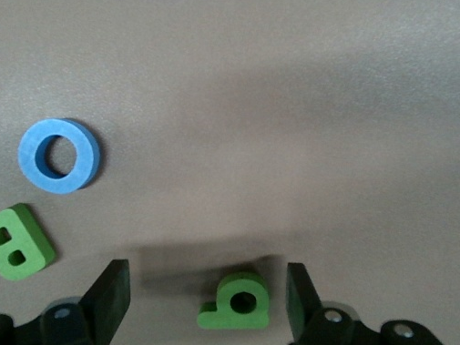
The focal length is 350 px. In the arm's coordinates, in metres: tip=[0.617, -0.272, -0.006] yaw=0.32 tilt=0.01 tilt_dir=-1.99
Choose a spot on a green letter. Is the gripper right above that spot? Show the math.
Green letter: at (238, 301)
Going straight down, the gripper lands at: (207, 285)
Gap right in the picture ≈ 0.015 m
Gap up in the picture ≈ -0.007 m
Picture right, in the arm's axes = (cos(yaw), sin(yaw)) = (cos(0.32), sin(0.32)) = (0.949, 0.315)
Picture up, in the arm's axes = (-sin(yaw), cos(yaw)) = (-0.315, 0.949)
Move = gap right · picture right + gap up · picture up = 0.015 · (0.949, 0.315) + (-0.007) · (-0.315, 0.949) = (0.016, -0.002) m
Target = tip + move = (0.617, -0.272) + (0.016, -0.002) = (0.633, -0.274) m
Distance to move = √(0.016² + (-0.002)²) = 0.016 m
Lined up (within 0.02 m)? 0.016 < 0.02, so yes
